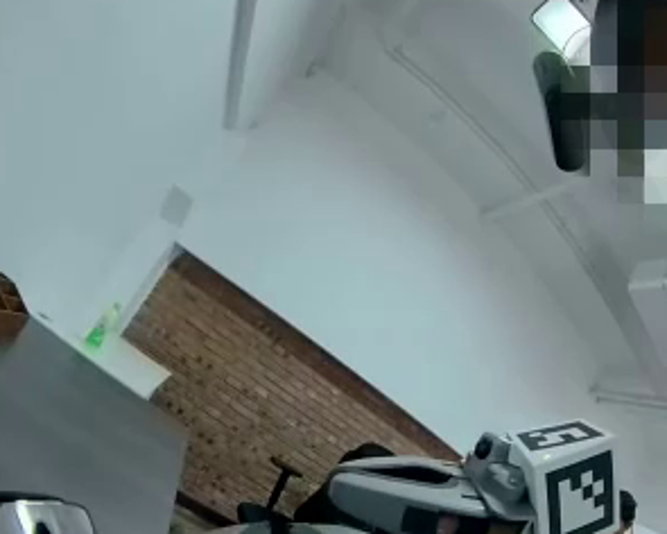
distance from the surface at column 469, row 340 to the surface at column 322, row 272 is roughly 4.0 feet
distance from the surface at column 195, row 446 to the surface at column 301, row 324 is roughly 3.4 feet
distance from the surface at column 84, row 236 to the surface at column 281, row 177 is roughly 4.2 feet
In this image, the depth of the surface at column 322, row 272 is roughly 7.1 feet.
